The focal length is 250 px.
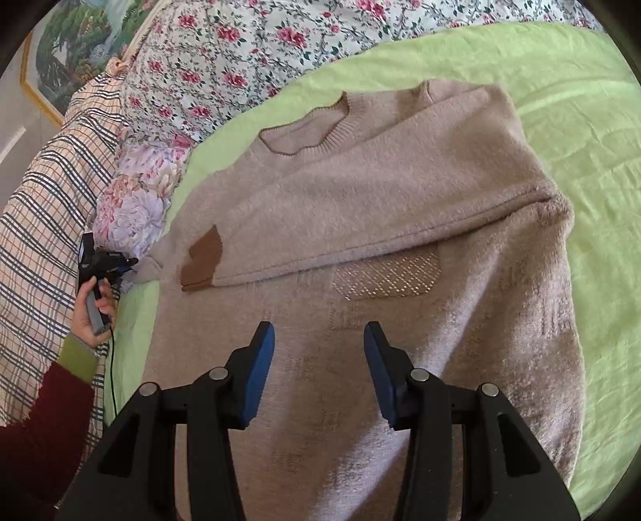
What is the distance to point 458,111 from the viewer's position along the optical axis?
0.171 meters

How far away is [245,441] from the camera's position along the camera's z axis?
14.9 centimetres

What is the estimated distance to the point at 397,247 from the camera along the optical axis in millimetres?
159

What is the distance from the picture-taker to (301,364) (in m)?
0.162

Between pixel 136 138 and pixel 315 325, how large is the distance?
0.744 metres

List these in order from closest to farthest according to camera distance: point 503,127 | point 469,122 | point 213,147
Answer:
point 503,127, point 469,122, point 213,147

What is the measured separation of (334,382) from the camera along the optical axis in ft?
0.472

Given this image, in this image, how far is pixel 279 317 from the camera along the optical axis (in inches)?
7.46

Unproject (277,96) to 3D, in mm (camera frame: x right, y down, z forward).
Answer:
(-70, -301, 364)

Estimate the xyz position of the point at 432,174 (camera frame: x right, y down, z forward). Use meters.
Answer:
(0.091, -0.071, 0.169)

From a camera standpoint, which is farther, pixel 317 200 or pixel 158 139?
pixel 158 139

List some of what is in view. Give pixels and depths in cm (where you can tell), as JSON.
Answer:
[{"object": "sweater", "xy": [361, 241], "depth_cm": 17.3}, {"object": "green sheet", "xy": [581, 140]}, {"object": "floral pillows", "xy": [208, 68], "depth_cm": 33.3}, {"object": "plaid blanket", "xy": [40, 241]}]

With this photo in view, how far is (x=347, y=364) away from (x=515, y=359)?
100 millimetres

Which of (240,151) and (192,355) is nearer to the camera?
(192,355)

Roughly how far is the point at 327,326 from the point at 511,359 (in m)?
0.118

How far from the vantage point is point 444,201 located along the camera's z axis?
15.0cm

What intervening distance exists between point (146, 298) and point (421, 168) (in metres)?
0.462

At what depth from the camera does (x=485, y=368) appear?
0.292ft
